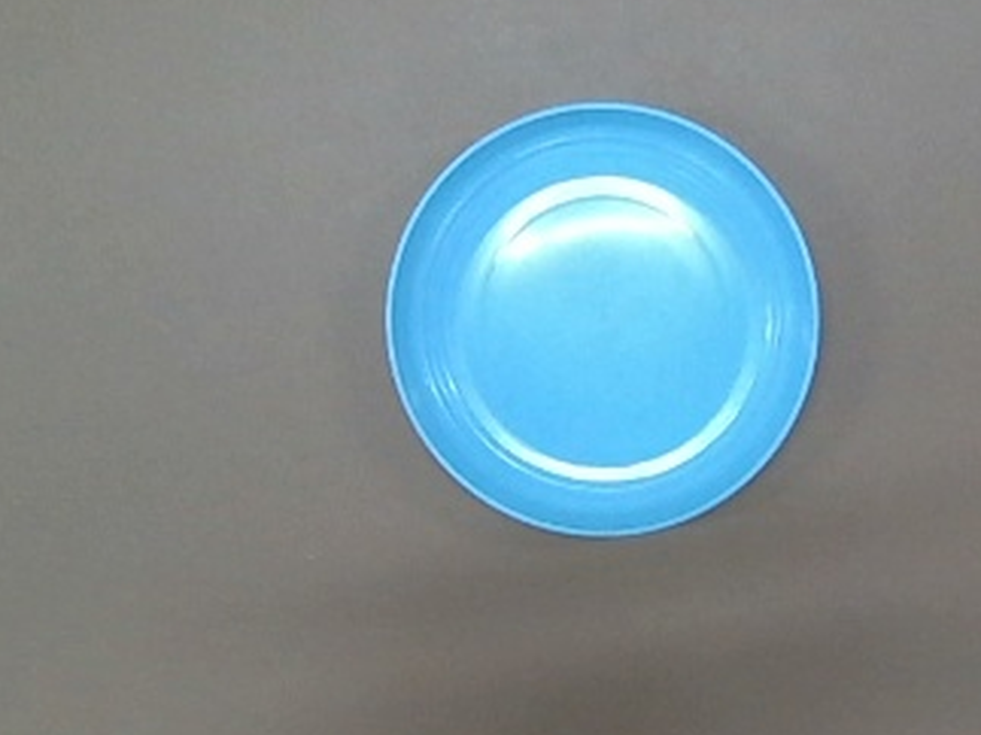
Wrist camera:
will need to grip the blue plate at (x=602, y=277), how wide is it -> about 19.6 cm
